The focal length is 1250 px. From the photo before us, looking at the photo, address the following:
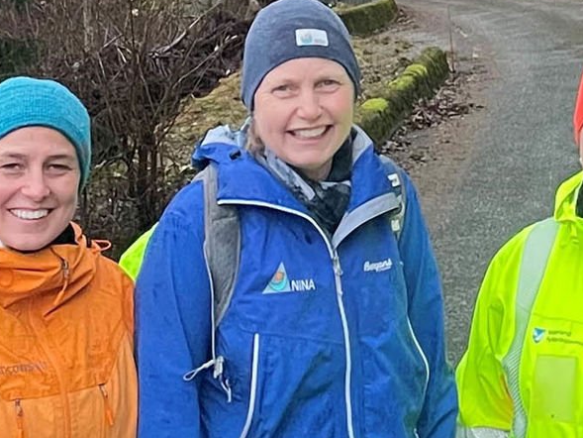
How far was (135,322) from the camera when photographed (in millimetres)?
2449

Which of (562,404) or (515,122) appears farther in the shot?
(515,122)

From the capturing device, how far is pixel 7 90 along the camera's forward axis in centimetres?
243

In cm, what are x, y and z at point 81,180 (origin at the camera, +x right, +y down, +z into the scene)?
(-42, -8, 257)

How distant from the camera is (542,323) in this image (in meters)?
2.50

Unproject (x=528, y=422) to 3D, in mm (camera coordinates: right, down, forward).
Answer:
(483, 414, 2517)

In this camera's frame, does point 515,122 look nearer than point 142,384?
No

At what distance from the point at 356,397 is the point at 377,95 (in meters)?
10.6

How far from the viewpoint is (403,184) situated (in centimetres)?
261

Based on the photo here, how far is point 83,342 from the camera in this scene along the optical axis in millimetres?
2378

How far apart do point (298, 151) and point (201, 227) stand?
24 centimetres

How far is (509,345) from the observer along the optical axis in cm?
257

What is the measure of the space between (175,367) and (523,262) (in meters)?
0.77

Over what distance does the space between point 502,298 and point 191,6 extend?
55.1 feet

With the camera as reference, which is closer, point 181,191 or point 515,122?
point 181,191

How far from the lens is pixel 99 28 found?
993 centimetres

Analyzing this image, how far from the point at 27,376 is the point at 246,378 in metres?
0.40

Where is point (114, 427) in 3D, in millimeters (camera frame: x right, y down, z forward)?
(-334, 393, 2350)

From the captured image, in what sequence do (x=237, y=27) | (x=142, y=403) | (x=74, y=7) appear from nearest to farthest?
(x=142, y=403) < (x=74, y=7) < (x=237, y=27)

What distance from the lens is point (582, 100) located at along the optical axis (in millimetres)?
2574

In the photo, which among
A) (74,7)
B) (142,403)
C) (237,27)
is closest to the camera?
(142,403)

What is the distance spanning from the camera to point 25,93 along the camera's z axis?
242 cm

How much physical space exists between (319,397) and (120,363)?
39cm
